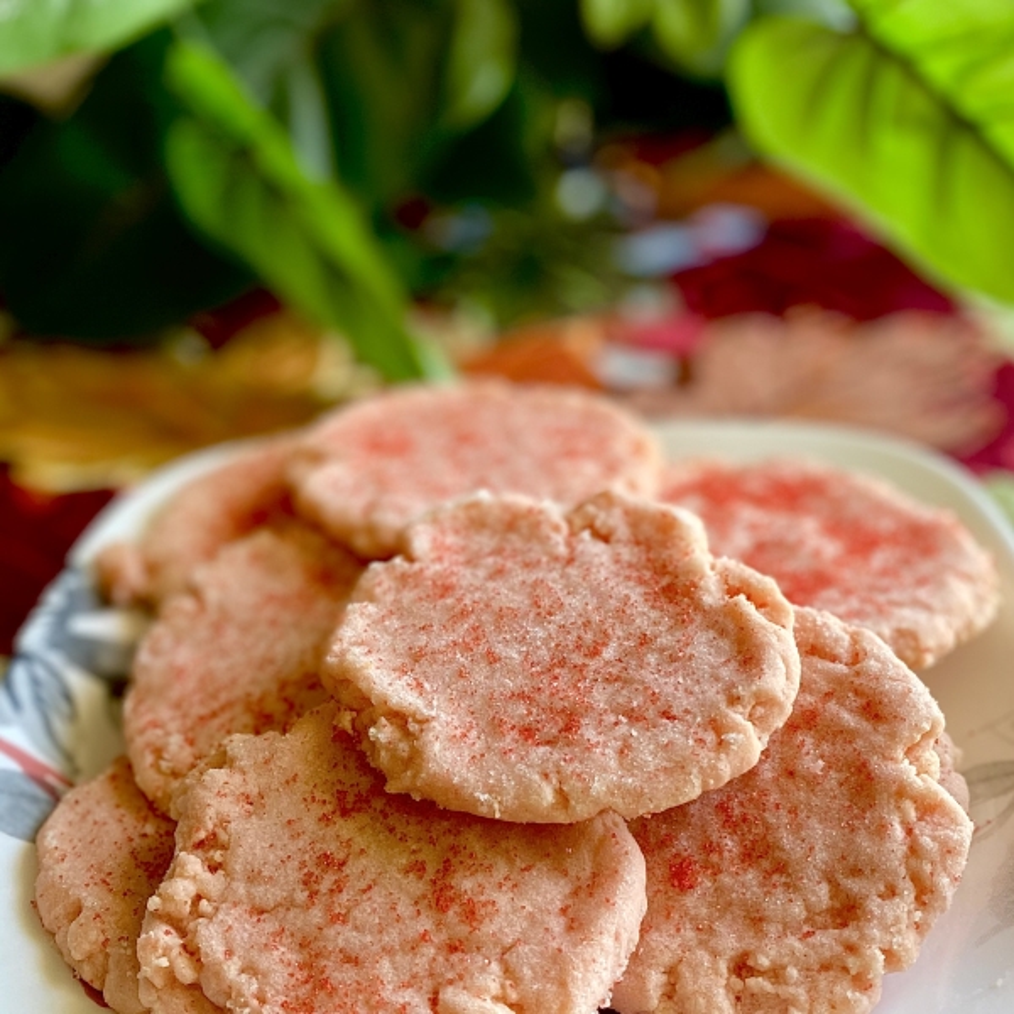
I need to know: is the round sugar cookie at pixel (563, 659) over 700 millimeters from the camera?
no
Could you estimate how much farther the green leaf at pixel (283, 213) is from the camera than pixel (474, 666) in millimeters?
In this image, the green leaf at pixel (283, 213) is behind pixel (474, 666) by roughly 115 millimeters.
whats closer to the camera pixel (732, 722) or pixel (59, 142)
Depth-wise, of pixel (732, 722) and pixel (59, 142), the nearer is pixel (732, 722).
Find the depth of pixel (732, 705). Give it in millimeters.
In this image, the depth of pixel (732, 705) is roughly 269 millimeters.
Measure the green leaf at pixel (283, 213) to the round sugar cookie at pixel (563, 659), straight line. Give it in millimeters.
Taking depth into account, the green leaf at pixel (283, 213) and the round sugar cookie at pixel (563, 659) are 156 millimeters apart.
dist pixel (732, 722) to pixel (59, 142) in millimeters?
A straight line from pixel (732, 722) to pixel (59, 142) would be 254 millimeters long.
how far is pixel (474, 666) from pixel (732, 705) in real life
Give it in millimeters.
The real-world distance between pixel (732, 705) and pixel (474, 666) is approximately 40 millimeters.
